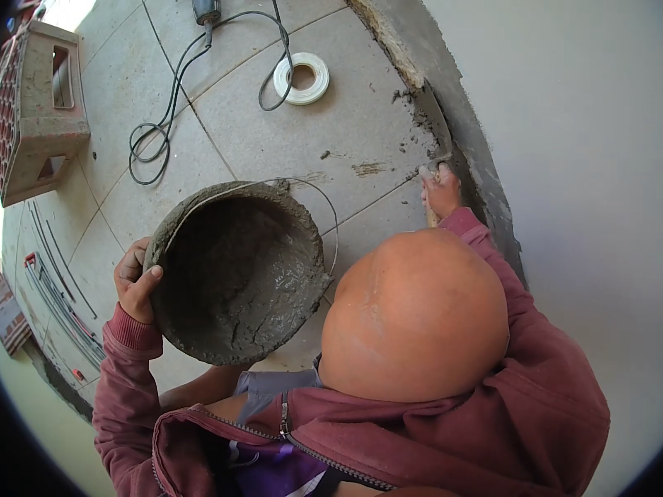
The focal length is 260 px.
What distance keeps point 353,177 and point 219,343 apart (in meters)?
0.401

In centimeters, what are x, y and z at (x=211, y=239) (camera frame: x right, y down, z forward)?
(-20.8, -0.9, 40.8)

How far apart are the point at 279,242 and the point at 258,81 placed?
1.045ft

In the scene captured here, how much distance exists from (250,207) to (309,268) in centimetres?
14.3

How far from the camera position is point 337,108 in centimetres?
44.1

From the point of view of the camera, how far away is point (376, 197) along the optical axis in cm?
51.8

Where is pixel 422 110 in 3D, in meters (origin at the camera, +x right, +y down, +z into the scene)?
(0.189, -0.284, 0.449)

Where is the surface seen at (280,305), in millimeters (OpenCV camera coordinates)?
(-90, 102, 435)

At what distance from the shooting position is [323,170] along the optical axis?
48.8 cm

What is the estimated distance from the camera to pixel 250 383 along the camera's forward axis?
0.378m

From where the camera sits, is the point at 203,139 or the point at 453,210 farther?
the point at 203,139

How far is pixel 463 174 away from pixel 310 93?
353 millimetres

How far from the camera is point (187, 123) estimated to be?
42.6 cm

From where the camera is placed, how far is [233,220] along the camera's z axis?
16.30 inches

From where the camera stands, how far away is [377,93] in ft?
1.424

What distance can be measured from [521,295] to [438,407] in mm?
251

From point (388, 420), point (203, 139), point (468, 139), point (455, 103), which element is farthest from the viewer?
point (203, 139)

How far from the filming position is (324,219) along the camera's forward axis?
53.2cm

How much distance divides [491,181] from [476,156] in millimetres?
53

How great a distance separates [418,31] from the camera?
25.7cm

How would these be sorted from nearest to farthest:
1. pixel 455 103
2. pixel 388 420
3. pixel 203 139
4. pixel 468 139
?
pixel 388 420 → pixel 455 103 → pixel 468 139 → pixel 203 139
